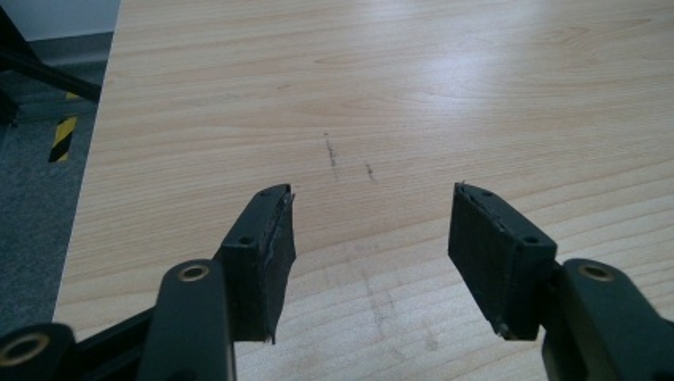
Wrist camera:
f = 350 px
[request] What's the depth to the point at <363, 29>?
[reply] about 31cm
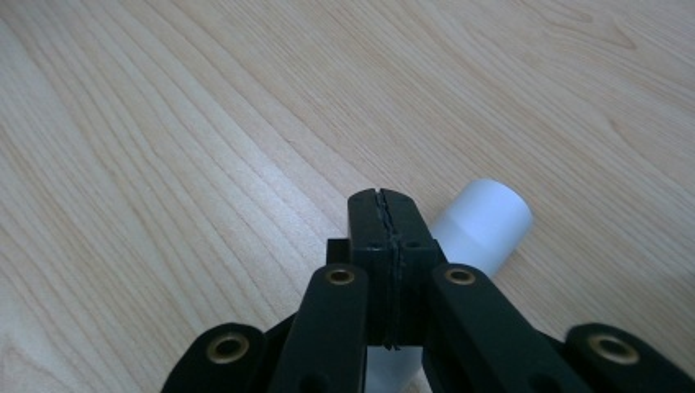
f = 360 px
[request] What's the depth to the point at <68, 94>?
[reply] about 17cm
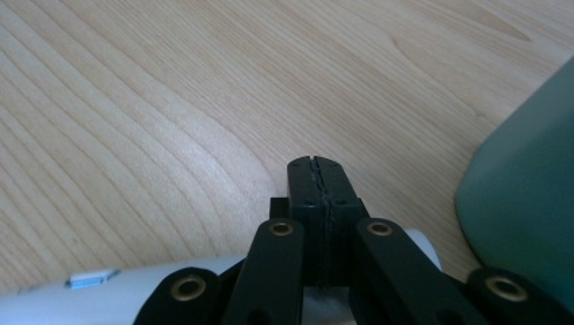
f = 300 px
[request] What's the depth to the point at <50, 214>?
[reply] about 11cm
